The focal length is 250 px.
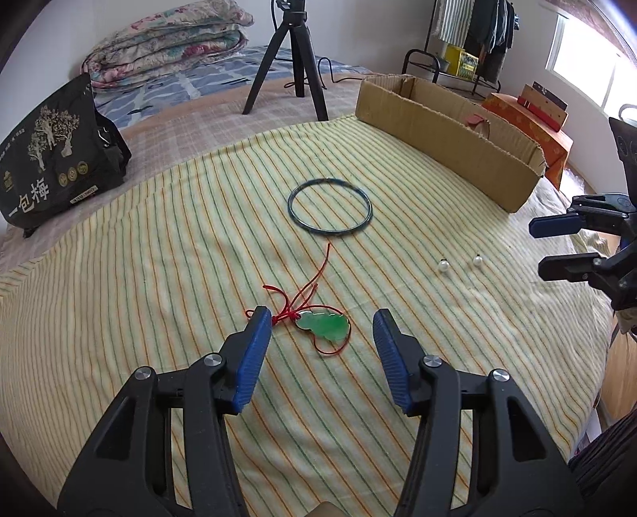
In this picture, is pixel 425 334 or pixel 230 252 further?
pixel 230 252

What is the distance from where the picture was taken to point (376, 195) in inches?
8.36

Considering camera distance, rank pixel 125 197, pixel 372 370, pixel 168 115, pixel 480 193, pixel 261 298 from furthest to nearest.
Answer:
1. pixel 168 115
2. pixel 480 193
3. pixel 125 197
4. pixel 261 298
5. pixel 372 370

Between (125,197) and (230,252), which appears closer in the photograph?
(230,252)

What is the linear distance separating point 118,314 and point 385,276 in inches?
7.59

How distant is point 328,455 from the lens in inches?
3.77

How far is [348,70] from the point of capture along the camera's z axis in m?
0.61

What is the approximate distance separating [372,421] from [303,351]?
0.187 ft

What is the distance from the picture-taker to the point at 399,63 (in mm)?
1647

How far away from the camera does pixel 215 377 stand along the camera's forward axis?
0.218 ft

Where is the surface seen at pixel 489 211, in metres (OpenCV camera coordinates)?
(0.185, -0.043, 0.219)

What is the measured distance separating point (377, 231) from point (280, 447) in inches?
6.37

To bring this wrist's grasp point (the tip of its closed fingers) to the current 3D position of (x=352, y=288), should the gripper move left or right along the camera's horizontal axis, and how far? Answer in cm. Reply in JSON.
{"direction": "right", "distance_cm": 2.1}

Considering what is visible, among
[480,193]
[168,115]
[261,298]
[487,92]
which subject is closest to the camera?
[261,298]

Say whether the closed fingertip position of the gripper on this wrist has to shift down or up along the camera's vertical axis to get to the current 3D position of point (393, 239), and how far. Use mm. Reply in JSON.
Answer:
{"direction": "up", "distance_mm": 44}

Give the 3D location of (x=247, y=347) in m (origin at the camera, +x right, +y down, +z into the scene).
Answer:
(-0.026, 0.035, 0.082)

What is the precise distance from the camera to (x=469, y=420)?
0.10 meters

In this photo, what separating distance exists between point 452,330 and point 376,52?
2199 millimetres

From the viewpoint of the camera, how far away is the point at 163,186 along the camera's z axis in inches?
7.99

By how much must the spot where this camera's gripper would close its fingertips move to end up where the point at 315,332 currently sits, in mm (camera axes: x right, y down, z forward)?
(-2, 12, 6)

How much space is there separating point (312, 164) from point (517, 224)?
0.24 meters

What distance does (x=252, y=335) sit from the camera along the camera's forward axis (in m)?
0.09

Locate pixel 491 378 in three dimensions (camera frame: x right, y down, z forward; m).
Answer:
(0.059, 0.044, 0.060)

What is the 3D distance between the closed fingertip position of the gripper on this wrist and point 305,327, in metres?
0.01

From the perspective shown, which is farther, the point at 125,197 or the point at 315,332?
the point at 125,197

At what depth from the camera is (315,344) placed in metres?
0.13

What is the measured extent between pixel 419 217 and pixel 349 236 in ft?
0.23
